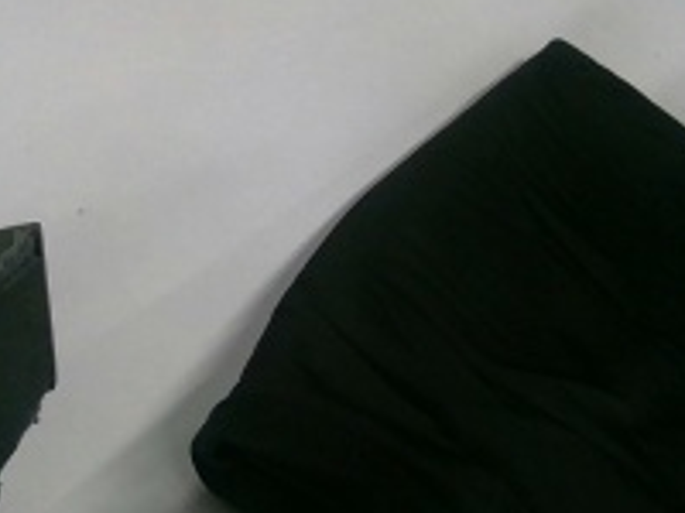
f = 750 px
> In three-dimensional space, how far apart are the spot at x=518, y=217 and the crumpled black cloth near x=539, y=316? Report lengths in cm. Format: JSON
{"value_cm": 3.4}
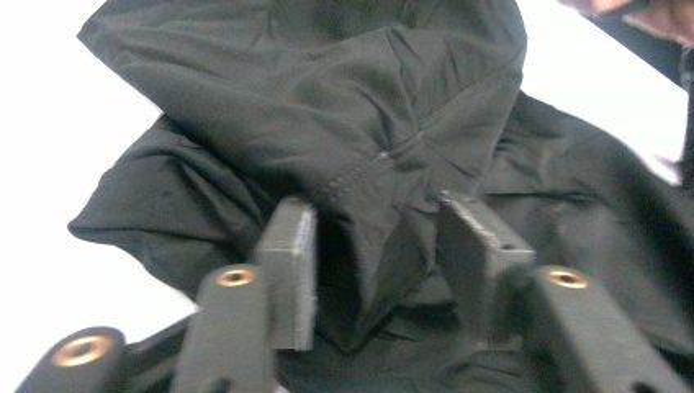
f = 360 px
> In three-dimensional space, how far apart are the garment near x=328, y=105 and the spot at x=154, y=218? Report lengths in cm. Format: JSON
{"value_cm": 7.6}
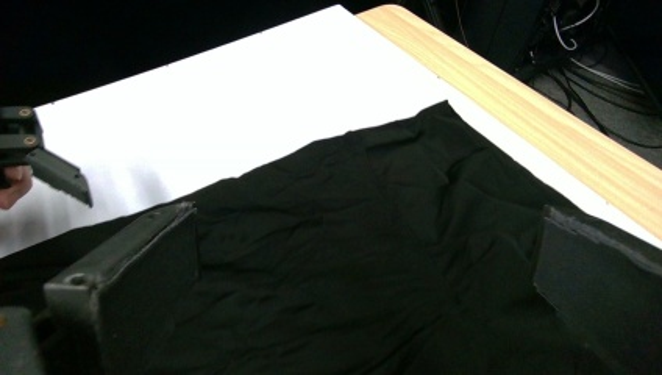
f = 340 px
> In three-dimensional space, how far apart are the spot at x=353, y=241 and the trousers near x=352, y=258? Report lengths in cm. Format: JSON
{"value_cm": 1.4}
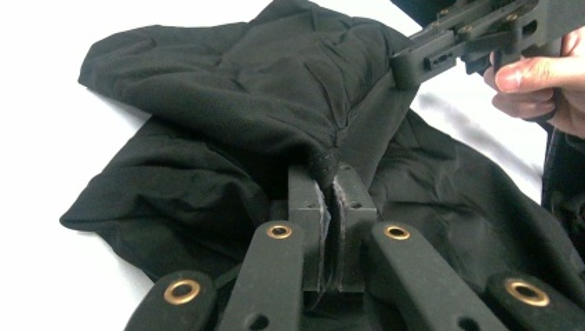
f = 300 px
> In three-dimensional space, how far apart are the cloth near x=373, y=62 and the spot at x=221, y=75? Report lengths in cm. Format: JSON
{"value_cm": 10.0}
